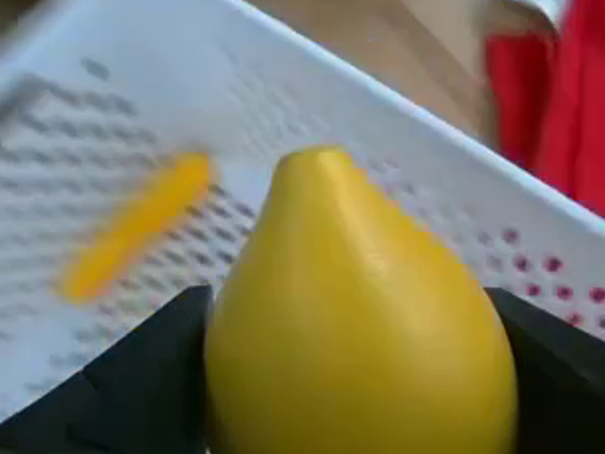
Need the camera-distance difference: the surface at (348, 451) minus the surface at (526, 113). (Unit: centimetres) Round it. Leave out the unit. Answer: -14
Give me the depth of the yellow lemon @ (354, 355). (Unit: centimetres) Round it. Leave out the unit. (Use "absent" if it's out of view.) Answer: 8
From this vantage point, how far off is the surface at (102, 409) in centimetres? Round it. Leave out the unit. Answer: 7
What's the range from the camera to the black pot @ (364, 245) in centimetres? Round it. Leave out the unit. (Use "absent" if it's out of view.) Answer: absent
